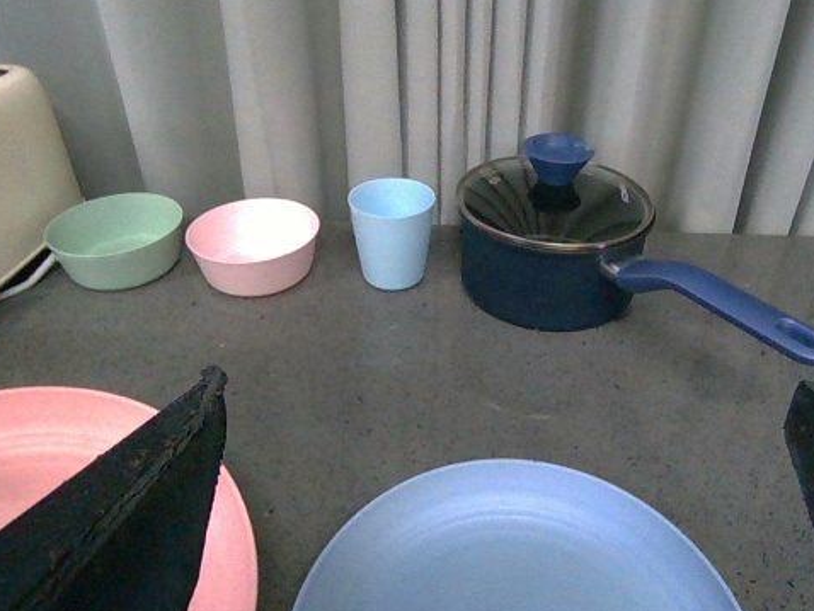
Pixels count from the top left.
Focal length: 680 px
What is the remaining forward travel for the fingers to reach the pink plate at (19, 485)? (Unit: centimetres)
19.6 cm
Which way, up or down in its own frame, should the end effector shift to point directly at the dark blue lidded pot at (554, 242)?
down
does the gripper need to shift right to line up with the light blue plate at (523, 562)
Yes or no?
yes
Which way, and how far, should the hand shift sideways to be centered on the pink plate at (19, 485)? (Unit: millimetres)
260 mm left
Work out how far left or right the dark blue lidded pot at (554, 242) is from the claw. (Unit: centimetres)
7.3 cm right
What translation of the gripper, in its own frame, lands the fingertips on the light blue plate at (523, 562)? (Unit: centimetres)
3.5 cm right, then 26.4 cm down, then 15.8 cm forward
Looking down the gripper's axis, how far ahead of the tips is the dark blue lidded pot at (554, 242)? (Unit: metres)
0.370 m
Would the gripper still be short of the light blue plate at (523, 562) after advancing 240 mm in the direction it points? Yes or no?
no
